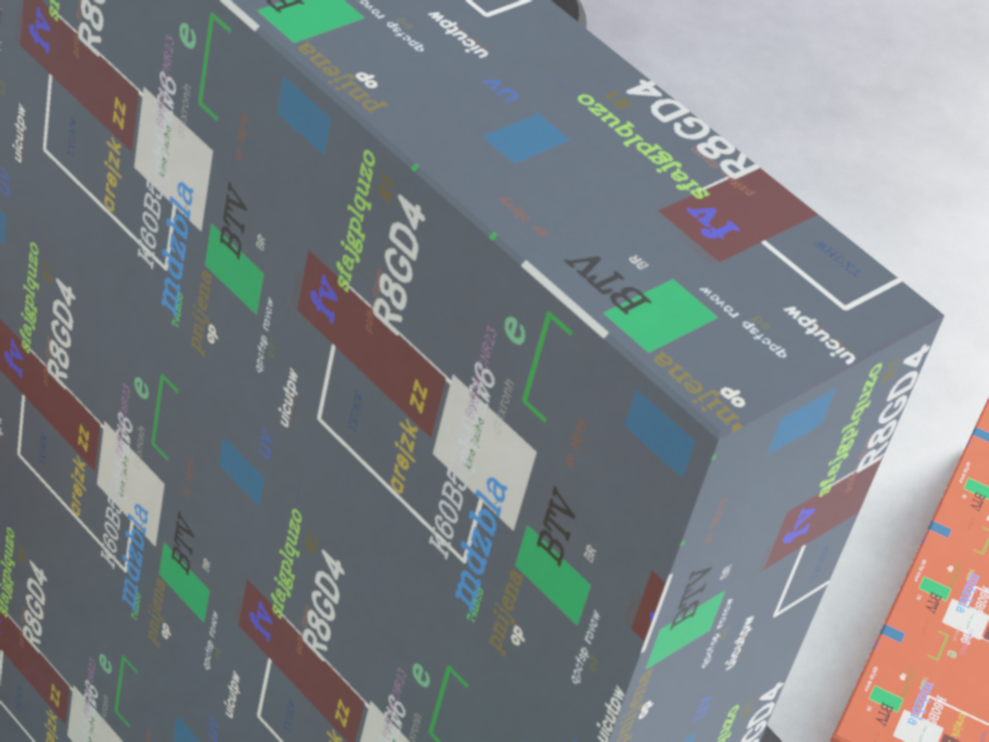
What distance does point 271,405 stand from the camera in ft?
1.467

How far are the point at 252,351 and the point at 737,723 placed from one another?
114 millimetres

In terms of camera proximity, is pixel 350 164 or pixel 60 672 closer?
pixel 350 164

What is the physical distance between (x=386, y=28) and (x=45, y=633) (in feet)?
0.679

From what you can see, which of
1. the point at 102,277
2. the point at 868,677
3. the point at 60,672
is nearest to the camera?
the point at 102,277

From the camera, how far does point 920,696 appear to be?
730 millimetres

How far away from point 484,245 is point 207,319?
90mm

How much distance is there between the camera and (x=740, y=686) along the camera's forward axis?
1.426ft

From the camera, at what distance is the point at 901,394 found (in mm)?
397

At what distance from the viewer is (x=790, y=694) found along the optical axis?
769mm

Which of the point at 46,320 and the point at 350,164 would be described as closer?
the point at 350,164

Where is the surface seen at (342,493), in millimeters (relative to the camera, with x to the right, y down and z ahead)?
(-28, 22, 440)

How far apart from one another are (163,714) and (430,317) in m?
0.166

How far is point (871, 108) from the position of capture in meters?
1.017

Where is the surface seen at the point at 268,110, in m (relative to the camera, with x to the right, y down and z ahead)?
(-0.039, -0.045, 0.413)

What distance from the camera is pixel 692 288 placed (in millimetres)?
379

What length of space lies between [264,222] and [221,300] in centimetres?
2.6

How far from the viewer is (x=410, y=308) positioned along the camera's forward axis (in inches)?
15.85

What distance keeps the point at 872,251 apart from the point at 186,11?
563 mm

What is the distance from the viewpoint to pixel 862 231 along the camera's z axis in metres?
0.954

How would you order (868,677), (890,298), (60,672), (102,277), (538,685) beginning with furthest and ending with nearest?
(868,677) > (60,672) > (102,277) > (538,685) > (890,298)

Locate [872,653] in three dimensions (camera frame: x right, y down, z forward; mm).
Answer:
(117, 87, 739)
